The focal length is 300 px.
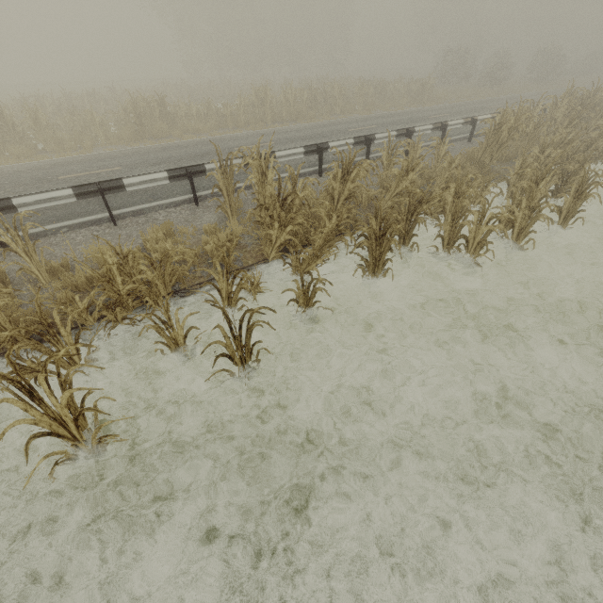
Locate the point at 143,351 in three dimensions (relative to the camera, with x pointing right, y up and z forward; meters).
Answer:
(-2.59, -0.83, 4.96)

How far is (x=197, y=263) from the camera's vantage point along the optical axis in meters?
5.60

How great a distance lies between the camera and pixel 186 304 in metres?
5.42

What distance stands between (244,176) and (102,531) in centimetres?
877

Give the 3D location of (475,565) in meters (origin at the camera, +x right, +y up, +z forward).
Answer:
(1.67, -2.53, 2.89)

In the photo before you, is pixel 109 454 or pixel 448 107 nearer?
pixel 109 454

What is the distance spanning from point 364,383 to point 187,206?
6.36 m

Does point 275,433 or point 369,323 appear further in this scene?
point 369,323

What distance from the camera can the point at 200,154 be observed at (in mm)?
11094

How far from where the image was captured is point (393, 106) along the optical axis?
22.2m

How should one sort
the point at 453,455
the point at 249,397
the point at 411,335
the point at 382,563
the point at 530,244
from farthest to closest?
the point at 530,244
the point at 411,335
the point at 249,397
the point at 453,455
the point at 382,563

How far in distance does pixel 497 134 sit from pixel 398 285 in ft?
21.6

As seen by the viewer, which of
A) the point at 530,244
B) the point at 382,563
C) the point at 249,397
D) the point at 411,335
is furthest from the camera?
the point at 530,244

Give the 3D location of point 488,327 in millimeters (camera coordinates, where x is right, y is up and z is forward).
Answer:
(3344, -463, 5391)

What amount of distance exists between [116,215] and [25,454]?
19.8ft

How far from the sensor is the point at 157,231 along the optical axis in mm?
6062

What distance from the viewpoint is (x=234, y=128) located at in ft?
55.2

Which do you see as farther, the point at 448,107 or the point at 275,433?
the point at 448,107

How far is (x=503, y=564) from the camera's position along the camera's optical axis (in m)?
2.89

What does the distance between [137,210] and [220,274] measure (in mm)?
4525

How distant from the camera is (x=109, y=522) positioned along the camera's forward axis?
322 cm

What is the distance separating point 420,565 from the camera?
2.90 meters
